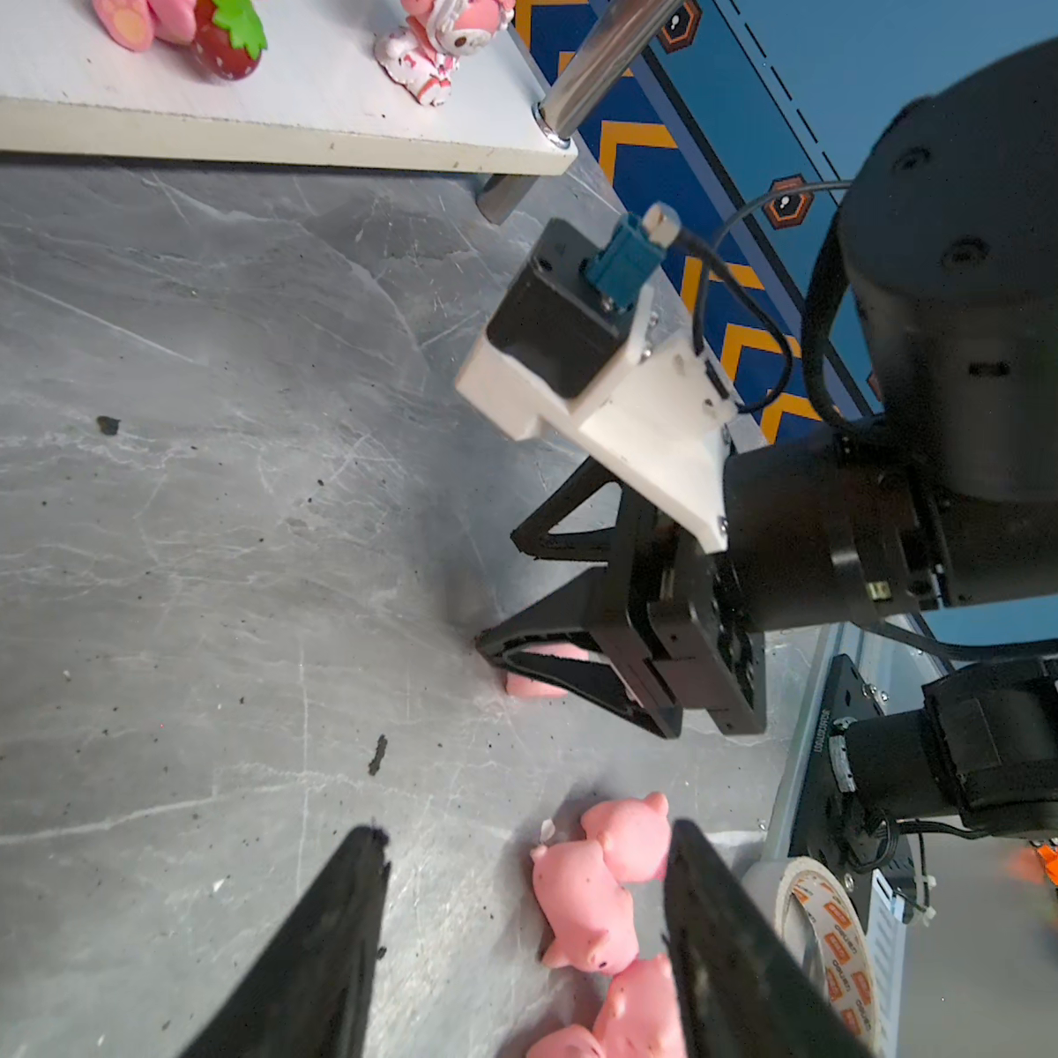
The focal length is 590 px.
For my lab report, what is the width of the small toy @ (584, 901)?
33 mm wide.
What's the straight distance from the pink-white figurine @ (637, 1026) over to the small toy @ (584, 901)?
Roughly 41 mm in a straight line.
